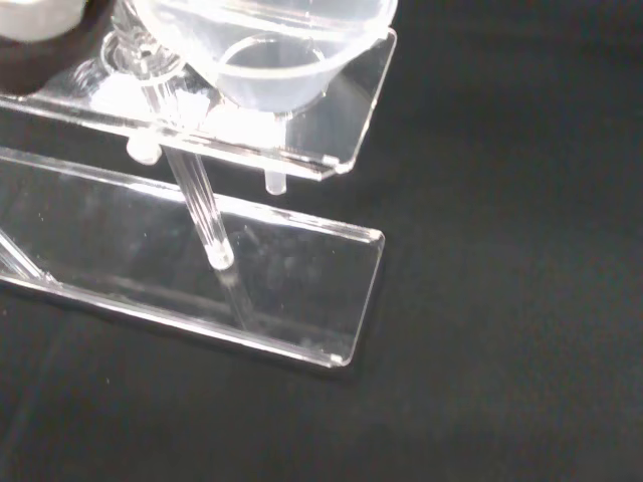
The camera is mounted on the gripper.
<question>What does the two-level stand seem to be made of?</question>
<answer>Clear plastic, perhaps acrylic.</answer>
<question>Depth comparison between the shelf at 348,115 and the point at 198,321: which is farther?</question>
<answer>The point at 198,321 is more distant.</answer>
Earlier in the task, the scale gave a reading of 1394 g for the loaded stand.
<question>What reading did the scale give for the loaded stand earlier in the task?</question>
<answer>The scale gave a reading of 1394 g.</answer>
<question>Estimate the distance between the camera and the point at 564,258.</question>
<answer>Its depth is about 39.6 centimetres.</answer>
<question>In this picture, how far from the camera is the point at 563,282?</question>
<answer>38.7 centimetres.</answer>
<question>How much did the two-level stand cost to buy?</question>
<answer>Can't tell from the photo.</answer>
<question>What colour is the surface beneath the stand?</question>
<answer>The surface beneath the stand is black.</answer>
